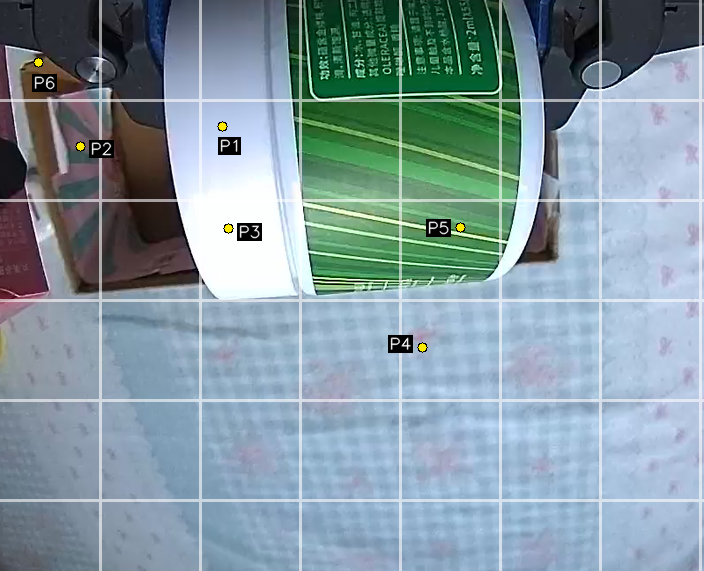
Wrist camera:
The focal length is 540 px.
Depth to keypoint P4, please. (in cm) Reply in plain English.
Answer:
Depth: 41.1 cm.
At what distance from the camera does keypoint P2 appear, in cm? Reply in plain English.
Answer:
34.3 cm.
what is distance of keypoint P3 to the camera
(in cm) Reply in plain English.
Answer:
Estimated at 8.4 cm.
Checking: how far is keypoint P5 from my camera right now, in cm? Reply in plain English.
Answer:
Maybe 8.4 cm.
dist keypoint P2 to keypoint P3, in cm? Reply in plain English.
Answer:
Around 32.5 cm, point to point.
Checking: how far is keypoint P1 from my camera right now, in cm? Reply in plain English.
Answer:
Close to 7.5 cm.
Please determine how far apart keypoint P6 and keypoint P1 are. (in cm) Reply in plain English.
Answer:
My estimate is 30.1 cm.
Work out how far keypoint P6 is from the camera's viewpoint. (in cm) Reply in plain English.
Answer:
28.3 cm or so.
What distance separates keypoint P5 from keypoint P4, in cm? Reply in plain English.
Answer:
The distance is about 33.4 cm.
